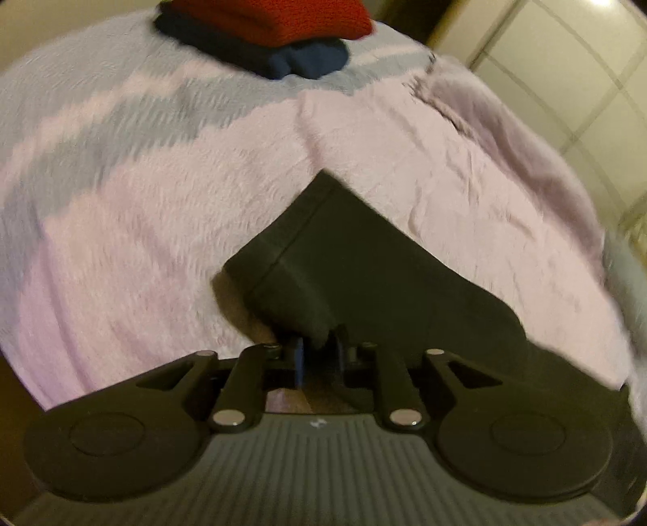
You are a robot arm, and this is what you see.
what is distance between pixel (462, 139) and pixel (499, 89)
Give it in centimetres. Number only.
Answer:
145.2
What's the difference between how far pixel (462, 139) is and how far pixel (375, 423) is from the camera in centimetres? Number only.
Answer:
35.9
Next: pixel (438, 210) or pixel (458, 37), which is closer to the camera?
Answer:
pixel (438, 210)
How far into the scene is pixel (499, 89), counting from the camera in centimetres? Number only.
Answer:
131.9
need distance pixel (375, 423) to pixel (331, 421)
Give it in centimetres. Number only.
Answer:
1.0
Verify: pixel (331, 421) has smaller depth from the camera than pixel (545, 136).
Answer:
yes
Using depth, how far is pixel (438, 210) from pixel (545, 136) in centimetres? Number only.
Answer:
171.6
